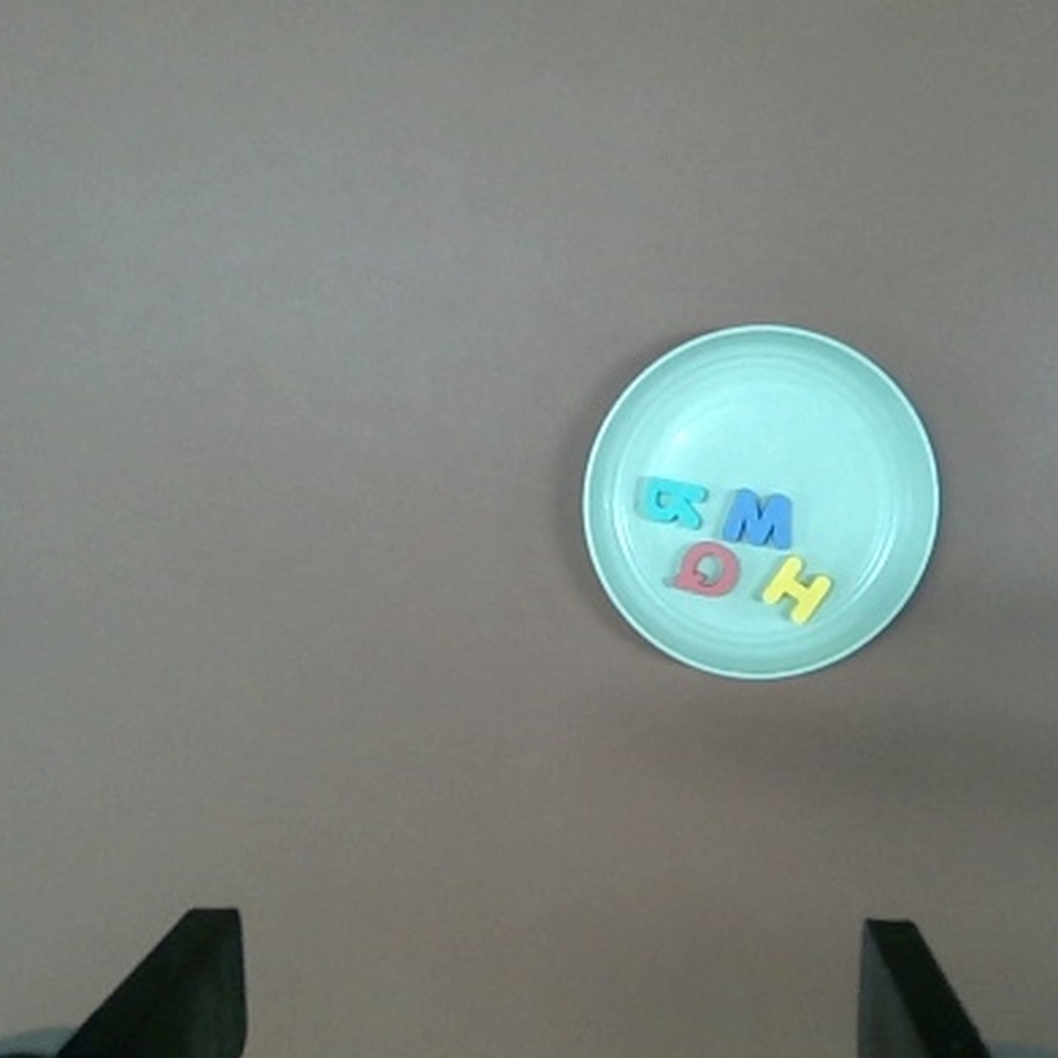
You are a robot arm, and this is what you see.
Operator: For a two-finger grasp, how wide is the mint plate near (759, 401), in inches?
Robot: 7.9 inches
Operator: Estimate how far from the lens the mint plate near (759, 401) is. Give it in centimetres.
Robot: 60.3 centimetres
